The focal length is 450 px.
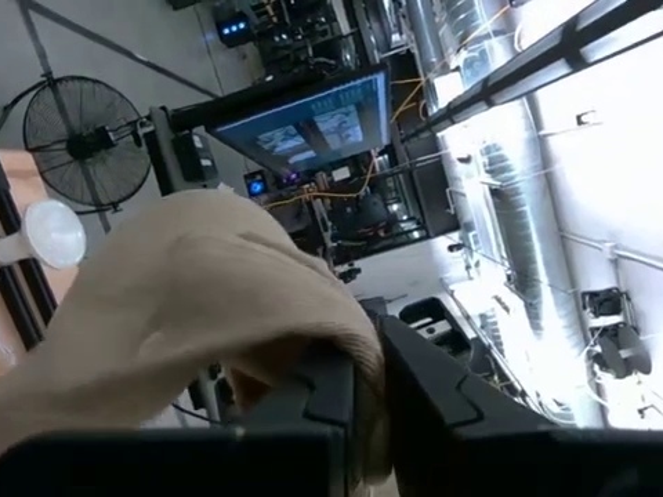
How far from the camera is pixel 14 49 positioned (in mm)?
2149

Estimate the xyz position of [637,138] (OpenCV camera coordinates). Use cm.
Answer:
(210.6, -75.6, 311.6)

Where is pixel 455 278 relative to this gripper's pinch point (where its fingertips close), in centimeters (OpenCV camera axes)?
(144.6, 33.1, 520.0)

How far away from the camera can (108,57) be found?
10.183 feet

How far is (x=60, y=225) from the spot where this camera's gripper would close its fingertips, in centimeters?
58.4

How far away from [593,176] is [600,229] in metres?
0.486

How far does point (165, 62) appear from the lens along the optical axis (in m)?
4.135

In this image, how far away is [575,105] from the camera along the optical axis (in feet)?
12.187

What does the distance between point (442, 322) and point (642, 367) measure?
2.733 m

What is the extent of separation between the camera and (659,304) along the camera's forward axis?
3.400 m

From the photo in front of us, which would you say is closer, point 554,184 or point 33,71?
point 33,71

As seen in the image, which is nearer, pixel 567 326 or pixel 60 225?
pixel 60 225

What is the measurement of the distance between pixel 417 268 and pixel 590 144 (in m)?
2.220

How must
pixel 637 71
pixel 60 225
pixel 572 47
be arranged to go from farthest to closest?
pixel 637 71
pixel 572 47
pixel 60 225

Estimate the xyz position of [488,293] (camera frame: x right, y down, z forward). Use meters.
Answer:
(1.848, 0.531, 5.321)

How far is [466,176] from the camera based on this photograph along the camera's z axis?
518.4 centimetres

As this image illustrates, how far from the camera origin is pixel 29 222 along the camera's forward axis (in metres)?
0.526

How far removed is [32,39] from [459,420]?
2.974 meters

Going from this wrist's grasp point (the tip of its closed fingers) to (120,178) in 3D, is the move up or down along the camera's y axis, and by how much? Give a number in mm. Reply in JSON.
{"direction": "up", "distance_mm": 335}

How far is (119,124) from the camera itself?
1.920 meters

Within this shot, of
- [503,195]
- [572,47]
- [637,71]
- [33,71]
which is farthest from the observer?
[503,195]

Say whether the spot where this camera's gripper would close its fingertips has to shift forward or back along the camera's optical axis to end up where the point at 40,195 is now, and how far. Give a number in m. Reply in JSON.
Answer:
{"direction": "forward", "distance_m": 0.674}

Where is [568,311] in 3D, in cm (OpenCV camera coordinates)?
(236.3, 62.9, 450.0)

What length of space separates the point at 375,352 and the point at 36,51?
2.921m

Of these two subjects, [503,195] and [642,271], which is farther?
[503,195]

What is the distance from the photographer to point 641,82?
9.550ft

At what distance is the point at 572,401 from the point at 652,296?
1.605 m
